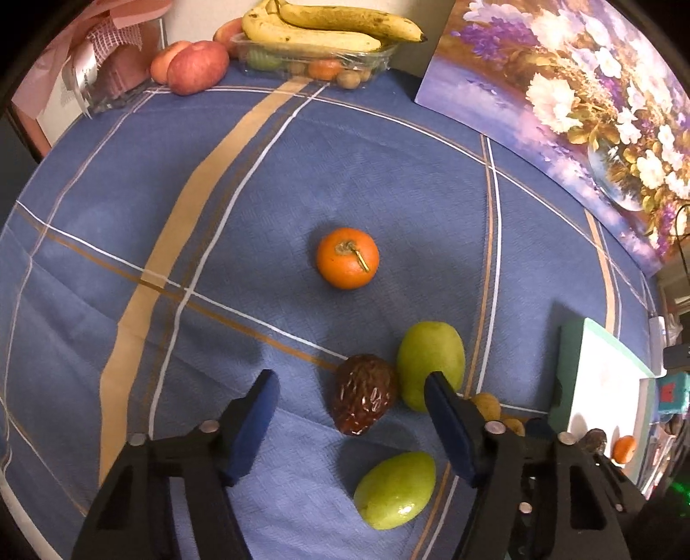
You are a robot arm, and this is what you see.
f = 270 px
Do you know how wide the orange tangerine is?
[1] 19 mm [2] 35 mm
2
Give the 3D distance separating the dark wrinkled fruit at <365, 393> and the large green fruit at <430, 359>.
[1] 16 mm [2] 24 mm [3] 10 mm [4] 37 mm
4
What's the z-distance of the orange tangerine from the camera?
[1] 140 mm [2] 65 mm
1
